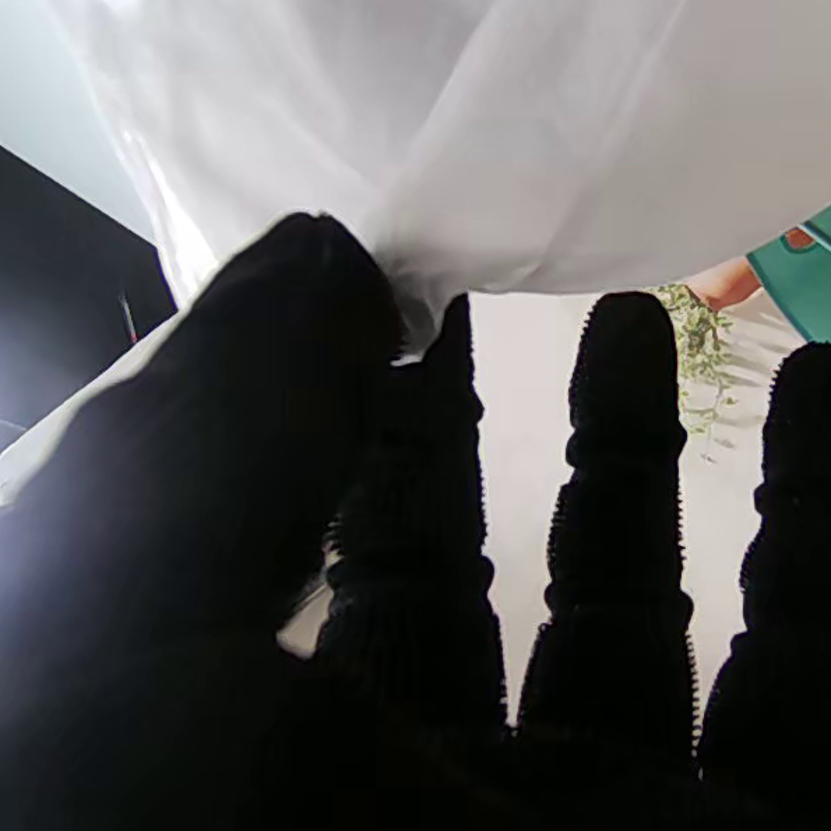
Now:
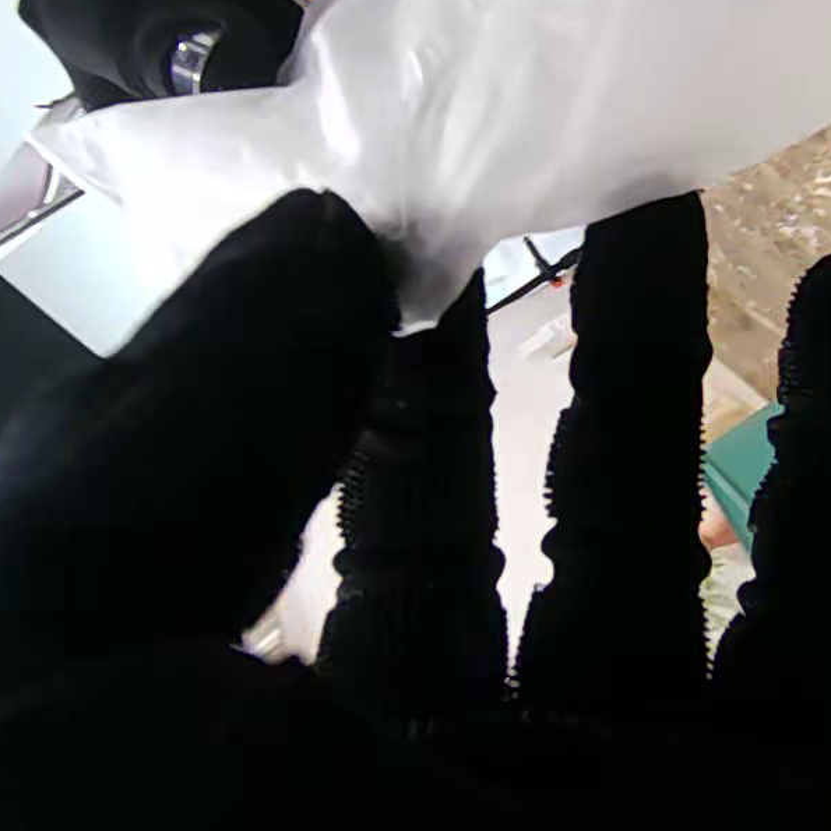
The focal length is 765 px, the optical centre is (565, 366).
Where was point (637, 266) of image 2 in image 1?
moved
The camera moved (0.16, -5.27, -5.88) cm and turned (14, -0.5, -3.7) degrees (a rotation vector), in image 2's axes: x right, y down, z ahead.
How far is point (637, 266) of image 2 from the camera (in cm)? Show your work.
Same point in image 1: it moved, so can't triangulate
Depth by eye ≈ 11.5 cm
